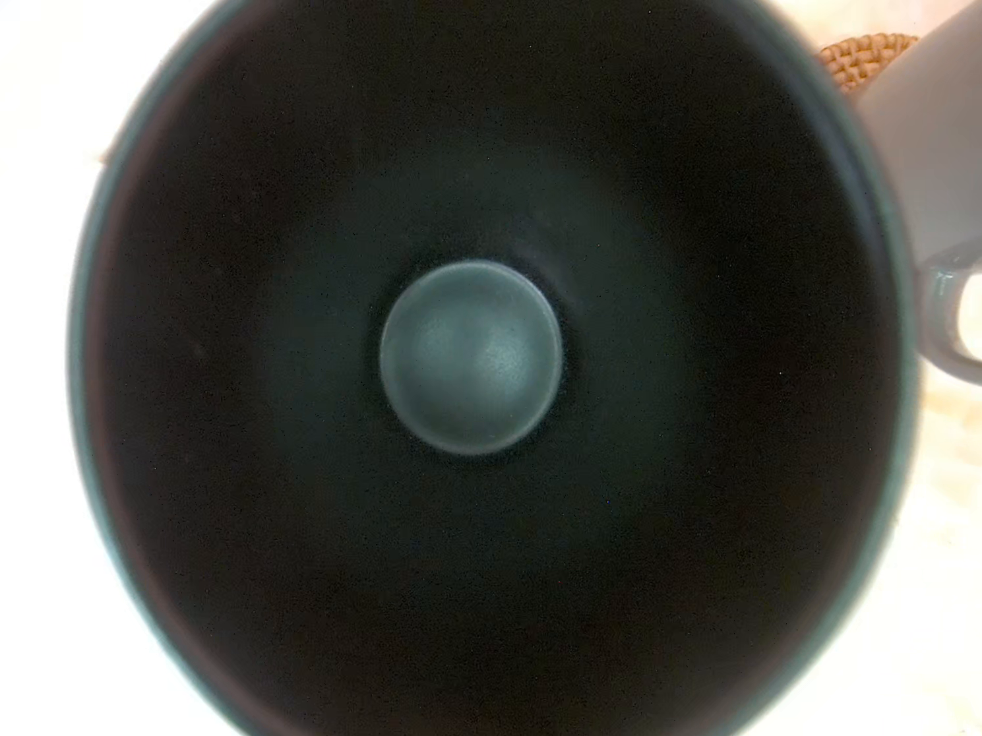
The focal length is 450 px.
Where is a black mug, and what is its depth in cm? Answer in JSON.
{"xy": [514, 402], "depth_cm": 13.3}
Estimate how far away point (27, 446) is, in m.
0.18
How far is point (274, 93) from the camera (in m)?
0.06
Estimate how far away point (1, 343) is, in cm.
18.3
